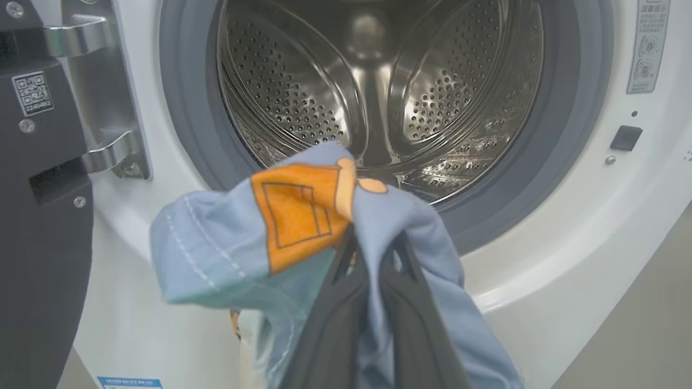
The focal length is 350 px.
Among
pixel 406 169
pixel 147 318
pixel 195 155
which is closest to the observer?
pixel 195 155

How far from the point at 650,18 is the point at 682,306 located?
0.808m

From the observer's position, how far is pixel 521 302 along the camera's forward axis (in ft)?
1.206

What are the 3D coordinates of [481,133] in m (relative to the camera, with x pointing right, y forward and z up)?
(0.222, 0.561, 0.100)

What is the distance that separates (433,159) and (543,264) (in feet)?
1.000

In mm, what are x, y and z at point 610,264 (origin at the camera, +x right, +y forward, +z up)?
(268, 338, -73)

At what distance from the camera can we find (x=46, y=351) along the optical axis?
23.4cm

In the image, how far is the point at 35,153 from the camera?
19.2 cm

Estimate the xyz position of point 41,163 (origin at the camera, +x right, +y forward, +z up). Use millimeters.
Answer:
(-161, 197, 17)

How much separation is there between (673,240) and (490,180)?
941 mm

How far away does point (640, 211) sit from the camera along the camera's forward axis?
0.977ft

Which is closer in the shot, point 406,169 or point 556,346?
point 556,346

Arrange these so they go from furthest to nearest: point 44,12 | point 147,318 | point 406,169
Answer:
point 406,169 → point 147,318 → point 44,12

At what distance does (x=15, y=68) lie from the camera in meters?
0.175

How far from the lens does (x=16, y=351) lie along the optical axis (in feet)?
0.700

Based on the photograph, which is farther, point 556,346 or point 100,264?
point 556,346

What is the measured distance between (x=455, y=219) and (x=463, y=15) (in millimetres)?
331

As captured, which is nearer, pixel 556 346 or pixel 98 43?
pixel 98 43

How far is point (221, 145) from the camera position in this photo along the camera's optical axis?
0.271 m

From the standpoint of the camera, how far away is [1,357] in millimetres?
206

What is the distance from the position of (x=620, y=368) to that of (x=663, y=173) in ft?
1.639

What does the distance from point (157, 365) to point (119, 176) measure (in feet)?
0.748

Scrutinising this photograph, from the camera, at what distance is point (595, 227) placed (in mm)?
315
